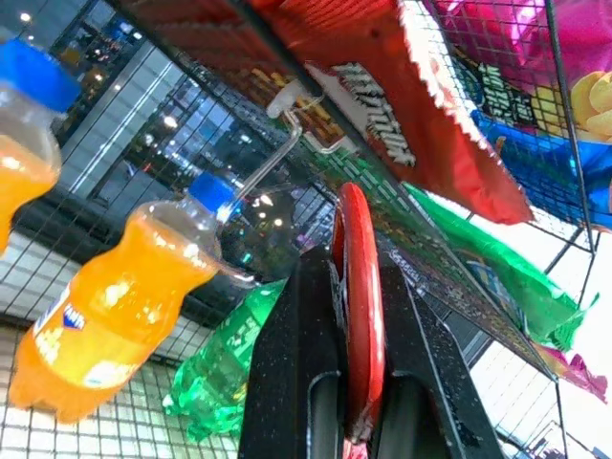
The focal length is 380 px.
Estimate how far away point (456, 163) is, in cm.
9.6
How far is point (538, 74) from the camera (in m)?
0.237
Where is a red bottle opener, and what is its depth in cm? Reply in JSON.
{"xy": [361, 306], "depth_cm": 6.1}
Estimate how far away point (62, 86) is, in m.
0.165
